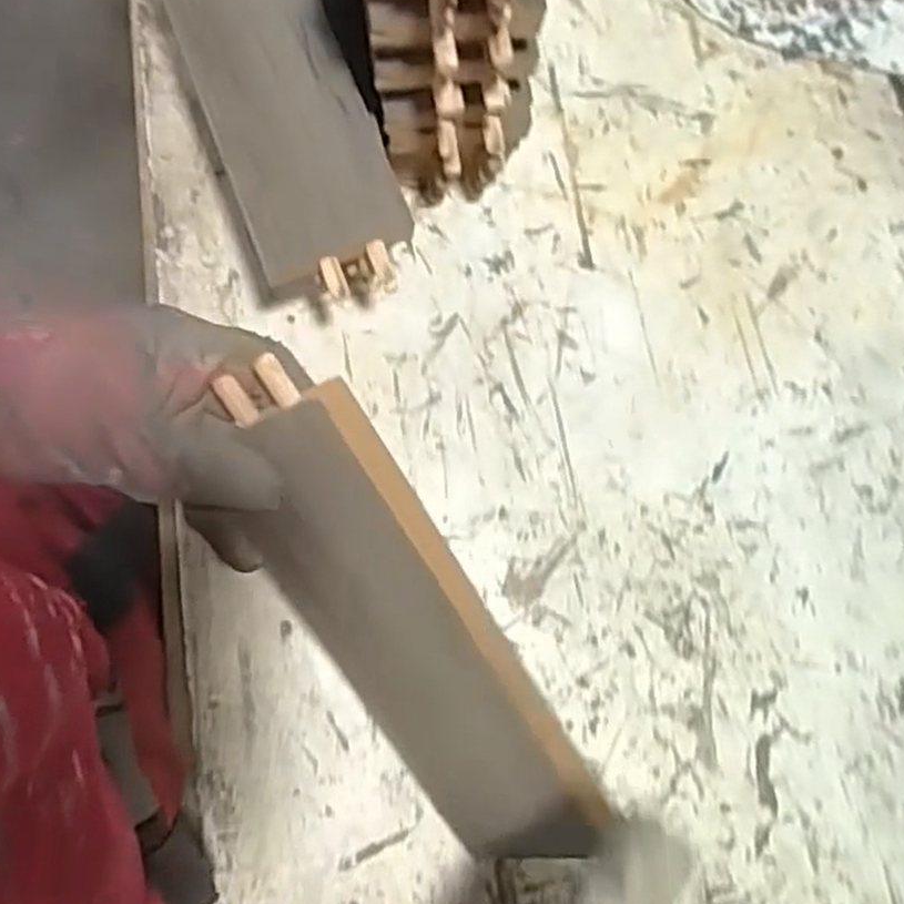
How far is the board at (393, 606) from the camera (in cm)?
30.8
